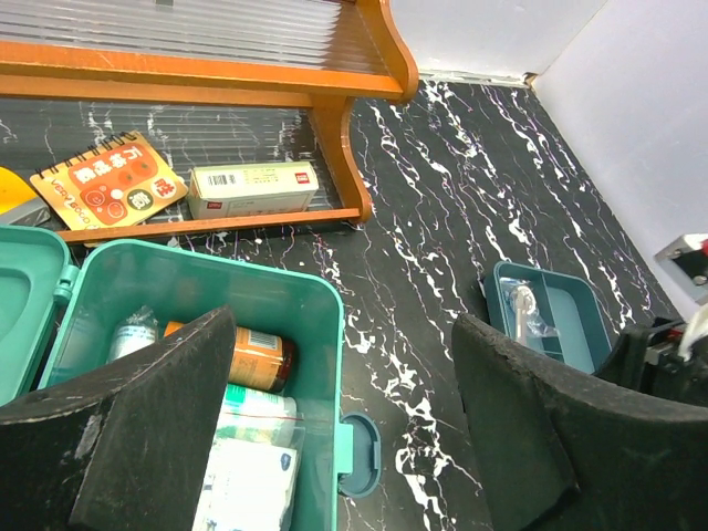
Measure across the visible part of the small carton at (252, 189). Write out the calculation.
Real size ≈ 4.6 cm
Opposite edges: (250, 164), (254, 214)
Size in pixels = √((254 - 250)² + (214 - 164)²) = 50 px
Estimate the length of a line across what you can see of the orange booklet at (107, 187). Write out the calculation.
Real size ≈ 10.3 cm
Opposite edges: (57, 212), (163, 161)
Size in pixels = √((163 - 57)² + (212 - 161)²) = 118 px
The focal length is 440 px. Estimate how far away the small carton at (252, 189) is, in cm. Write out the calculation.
Depth = focal length · real size / size in pixels = 440 · 4.6 / 50 = 40.5 cm
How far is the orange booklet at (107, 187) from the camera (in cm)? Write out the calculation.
Depth = focal length · real size / size in pixels = 440 · 10.3 / 118 = 38.4 cm
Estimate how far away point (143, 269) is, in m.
0.280
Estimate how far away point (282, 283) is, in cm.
29.5
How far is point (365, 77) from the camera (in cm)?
36.5
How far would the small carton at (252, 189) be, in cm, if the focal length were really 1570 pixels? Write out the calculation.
Depth = focal length · real size / size in pixels = 1570 · 4.6 / 50 = 144.4 cm
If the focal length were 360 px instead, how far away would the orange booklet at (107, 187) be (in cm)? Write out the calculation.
Depth = focal length · real size / size in pixels = 360 · 10.3 / 118 = 31.4 cm
